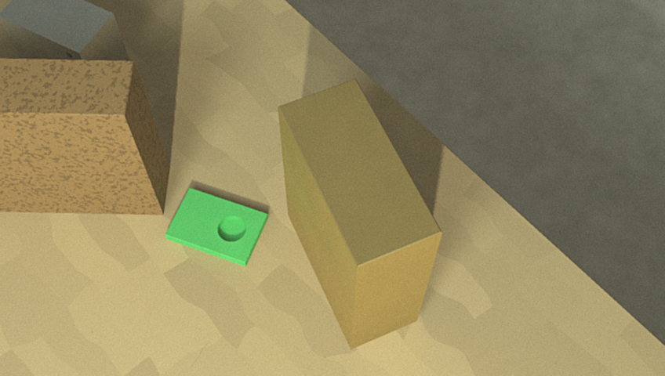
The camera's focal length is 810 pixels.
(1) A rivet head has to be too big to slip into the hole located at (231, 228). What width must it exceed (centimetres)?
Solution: 2.4 cm
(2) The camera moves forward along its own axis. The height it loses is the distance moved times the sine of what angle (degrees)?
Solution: 61 deg
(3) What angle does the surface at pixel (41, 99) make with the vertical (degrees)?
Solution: 90 deg
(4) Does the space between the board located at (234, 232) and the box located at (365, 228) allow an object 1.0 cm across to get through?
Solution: yes
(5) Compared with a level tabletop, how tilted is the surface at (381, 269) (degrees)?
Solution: 90 deg
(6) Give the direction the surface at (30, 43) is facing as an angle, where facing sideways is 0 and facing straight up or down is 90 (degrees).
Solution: 0 deg
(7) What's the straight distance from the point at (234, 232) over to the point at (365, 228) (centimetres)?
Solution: 20.3 cm
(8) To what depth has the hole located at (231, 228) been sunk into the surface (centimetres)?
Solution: 0.7 cm
